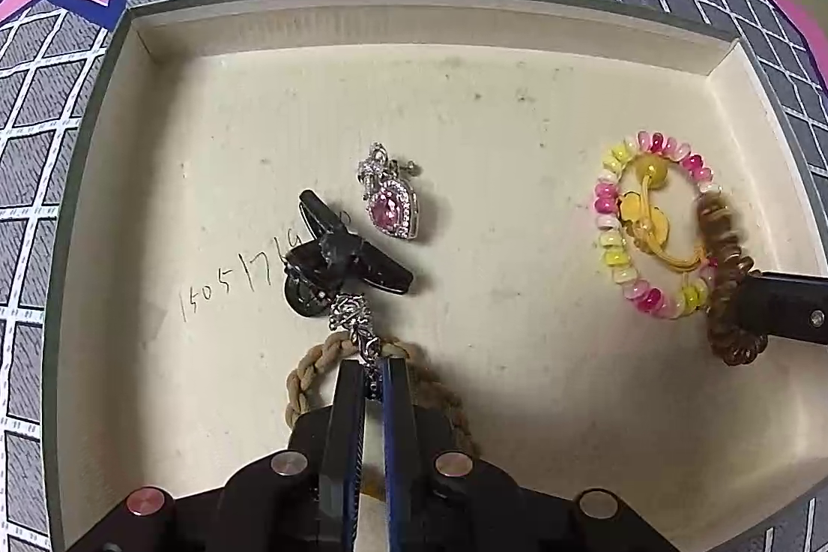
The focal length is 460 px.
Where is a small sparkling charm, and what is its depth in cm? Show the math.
Position in the image: (389, 196)
Endpoints: (363, 192), (412, 190)
Size in pixels = √((412 − 363)² + (192 − 190)²) = 49 px
True size ≈ 1.6 cm
Depth = focal length × true size / size in pixels = 460 × 1.6 / 49 = 15.0 cm
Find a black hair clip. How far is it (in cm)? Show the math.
Position in the image: (318, 267)
Endpoints: (296, 312), (358, 236)
Size in pixels = √((358 − 296)² + (312 − 236)²) = 98 px
True size ≈ 3.0 cm
Depth = focal length × true size / size in pixels = 460 × 3.0 / 98 = 14.1 cm
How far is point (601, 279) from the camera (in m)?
0.149
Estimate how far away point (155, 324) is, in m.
0.138
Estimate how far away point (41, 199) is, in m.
0.154
